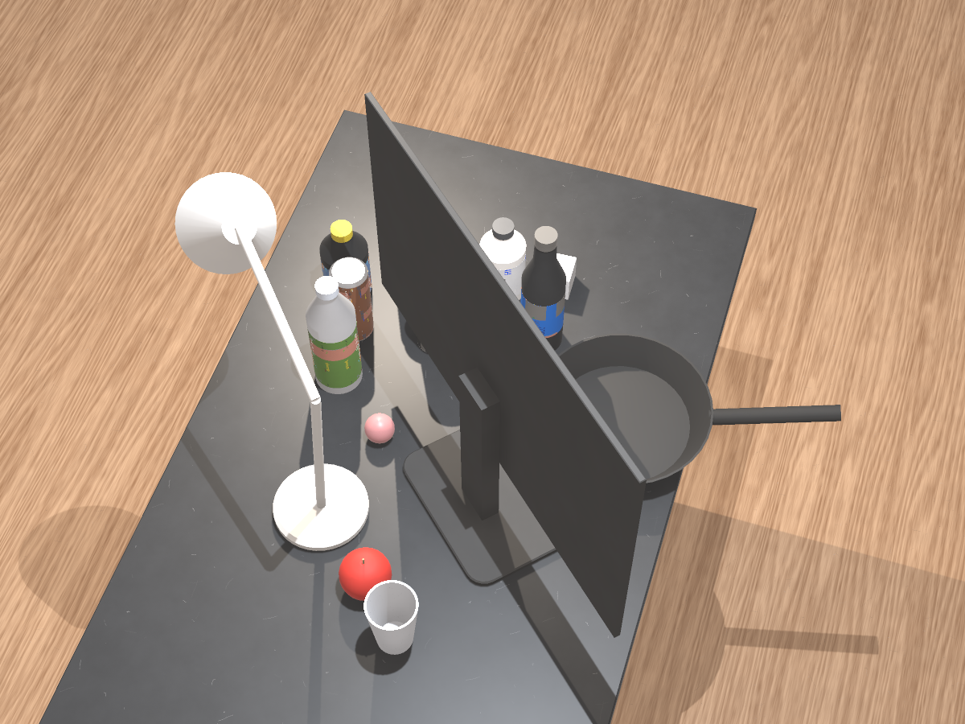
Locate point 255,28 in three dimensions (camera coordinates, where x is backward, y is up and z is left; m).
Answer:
(-3.673, 0.781, 0.532)

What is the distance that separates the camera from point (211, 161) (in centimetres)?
344.4

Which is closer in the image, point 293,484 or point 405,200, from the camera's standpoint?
point 405,200

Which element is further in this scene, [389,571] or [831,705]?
[831,705]

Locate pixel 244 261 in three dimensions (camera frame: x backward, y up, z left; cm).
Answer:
(-183.1, 11.7, 27.8)

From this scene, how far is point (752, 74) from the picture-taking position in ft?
11.77

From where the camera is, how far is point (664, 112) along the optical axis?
352.2cm

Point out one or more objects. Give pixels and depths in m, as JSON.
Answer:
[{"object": "pan", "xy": [662, 401], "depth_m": 2.154}, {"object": "monitor", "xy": [499, 403], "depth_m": 1.830}]

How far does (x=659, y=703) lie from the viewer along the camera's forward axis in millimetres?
2743

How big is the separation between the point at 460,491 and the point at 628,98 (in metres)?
1.70

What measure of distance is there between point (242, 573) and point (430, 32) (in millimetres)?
1960

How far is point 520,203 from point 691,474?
0.86m

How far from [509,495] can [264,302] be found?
476mm

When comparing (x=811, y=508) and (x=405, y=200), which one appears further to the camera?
(x=811, y=508)

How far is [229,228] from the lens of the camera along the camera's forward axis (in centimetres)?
176.2

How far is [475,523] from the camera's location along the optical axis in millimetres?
2042

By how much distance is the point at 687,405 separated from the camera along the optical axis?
7.042ft

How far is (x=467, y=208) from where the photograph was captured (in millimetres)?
2350
